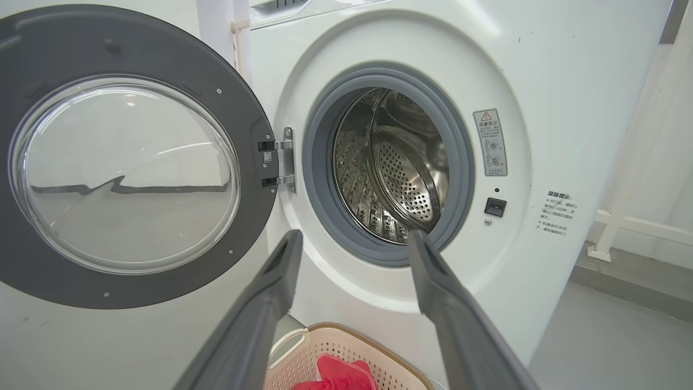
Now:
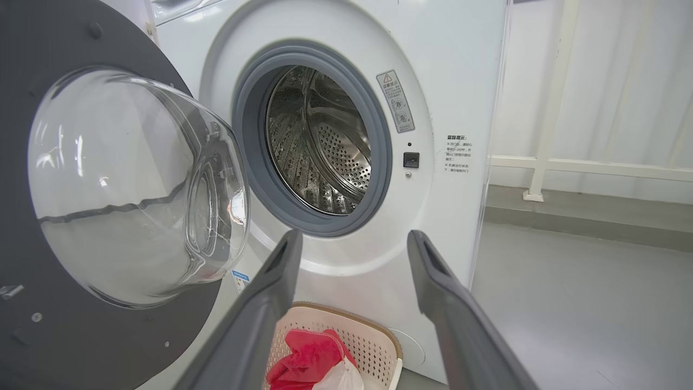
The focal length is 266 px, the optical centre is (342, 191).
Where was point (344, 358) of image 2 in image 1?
out of view
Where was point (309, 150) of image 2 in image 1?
[367, 166]
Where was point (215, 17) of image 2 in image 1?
[310, 29]
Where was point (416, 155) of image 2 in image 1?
[502, 203]
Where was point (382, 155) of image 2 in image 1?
[462, 195]
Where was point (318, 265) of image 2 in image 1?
[361, 291]
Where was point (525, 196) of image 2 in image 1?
[590, 252]
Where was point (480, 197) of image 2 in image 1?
[573, 265]
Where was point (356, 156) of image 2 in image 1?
[414, 180]
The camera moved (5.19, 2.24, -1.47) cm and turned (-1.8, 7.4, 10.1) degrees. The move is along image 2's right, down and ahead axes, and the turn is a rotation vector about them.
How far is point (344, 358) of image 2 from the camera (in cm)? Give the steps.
In image 1: out of view, so can't triangulate
Estimated depth ≈ 42.6 cm
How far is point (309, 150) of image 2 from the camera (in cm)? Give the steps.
In image 1: (367, 166)
Lens distortion: small
Corrected for the turn = (367, 166) rotated by (1.8, -7.4, -10.1) degrees = (327, 157)
Shift in x = 327 - 309 = 18 px
Pixels from centre = 327 - 342 = -15 px
Depth = (focal length * move right - pixels from centre * move ahead) / shift = (266 * 5.19 - (-15) * (-1.47)) / 18 = (1380.54 - 22.05) / 18 = 1358.49 / 18 = 75.5 cm
